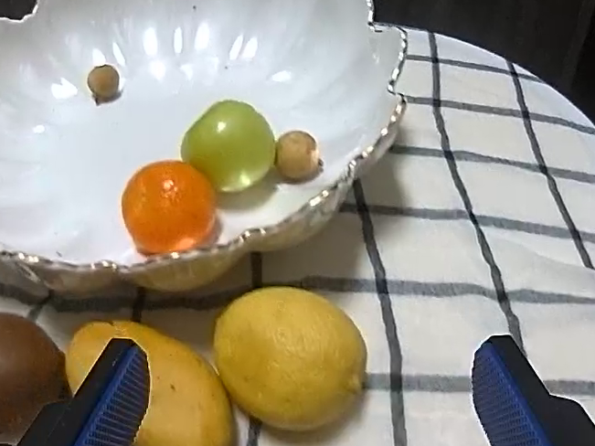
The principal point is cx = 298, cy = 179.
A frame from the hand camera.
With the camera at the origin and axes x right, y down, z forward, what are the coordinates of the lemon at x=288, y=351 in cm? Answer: (-0.7, 5.6, 19.6)
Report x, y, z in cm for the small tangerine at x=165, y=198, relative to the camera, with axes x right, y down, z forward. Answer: (-6.6, 0.2, 25.5)
